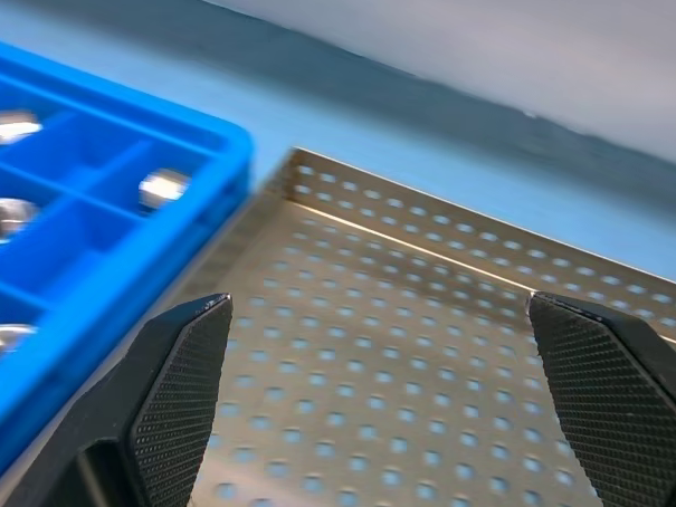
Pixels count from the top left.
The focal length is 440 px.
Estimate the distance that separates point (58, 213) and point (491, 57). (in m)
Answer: 0.417 meters
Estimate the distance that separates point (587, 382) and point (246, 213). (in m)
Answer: 0.206 meters
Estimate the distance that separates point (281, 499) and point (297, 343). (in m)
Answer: 0.078 meters
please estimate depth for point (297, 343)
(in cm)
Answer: 23.6 centimeters
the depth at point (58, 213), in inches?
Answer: 8.2 inches
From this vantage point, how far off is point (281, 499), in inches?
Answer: 7.1 inches
